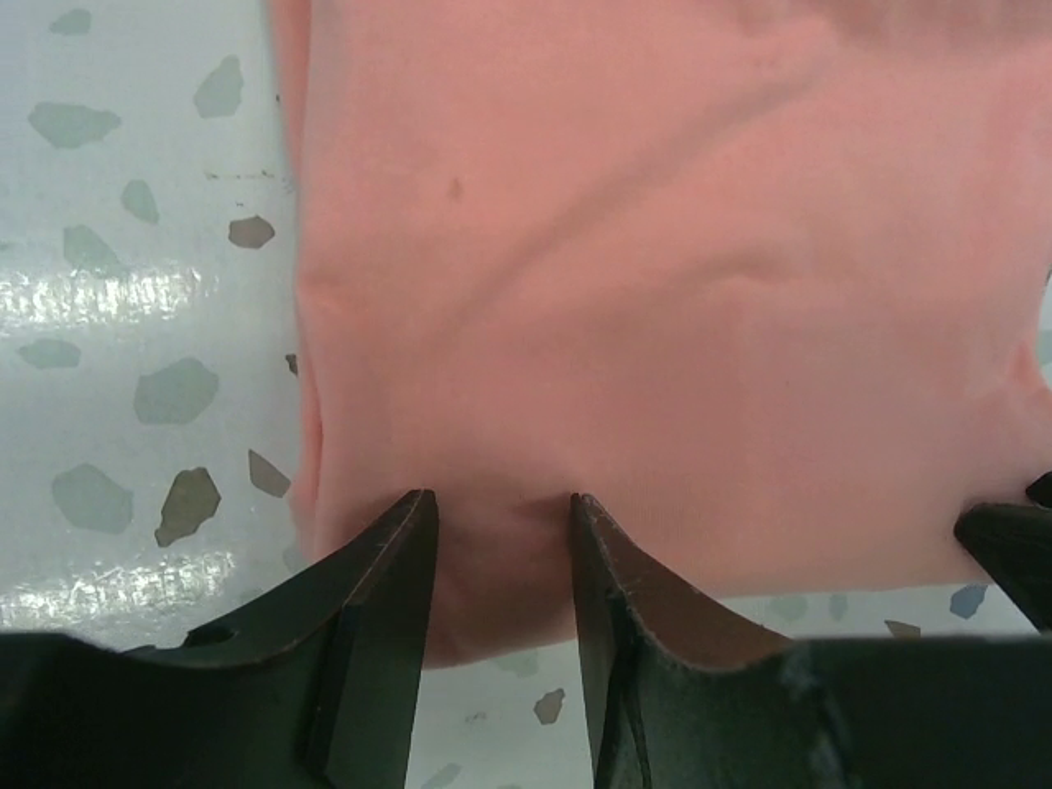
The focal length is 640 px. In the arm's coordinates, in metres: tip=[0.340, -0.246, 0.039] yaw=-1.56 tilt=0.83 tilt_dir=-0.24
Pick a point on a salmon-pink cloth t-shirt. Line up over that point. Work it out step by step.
Salmon-pink cloth t-shirt: at (696, 263)
Going straight down, the gripper lands at: (494, 499)
Error right in the picture ≈ 0.051 m
Error up in the picture ≈ 0.058 m
Picture right, in the arm's axes = (cos(yaw), sin(yaw)) = (cos(-1.56), sin(-1.56)) = (0.011, -1.000)
Picture up, in the arm's axes = (-sin(yaw), cos(yaw)) = (1.000, 0.011)
Move = error right · picture right + error up · picture up = 0.051 · (0.011, -1.000) + 0.058 · (1.000, 0.011) = (0.059, -0.050) m
Target = tip + move = (0.340, -0.246) + (0.059, -0.050) = (0.399, -0.296) m
Length of the move = √(0.059² + (-0.050)²) = 0.077 m
Lined up already (within 0.02 m)? 0.077 ≥ 0.02, so no
